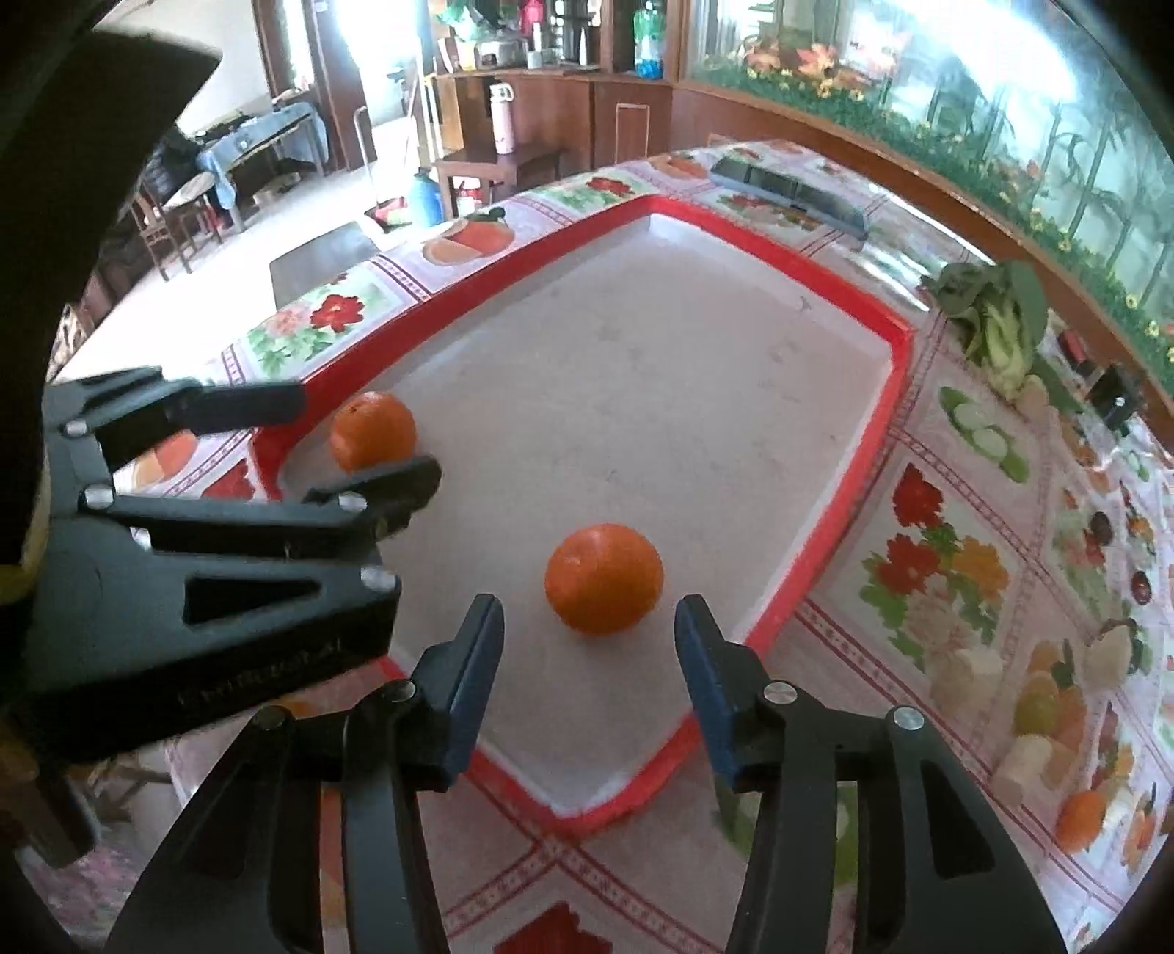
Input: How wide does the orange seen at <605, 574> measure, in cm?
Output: 3.5
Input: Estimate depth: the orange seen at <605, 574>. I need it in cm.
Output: 12.9
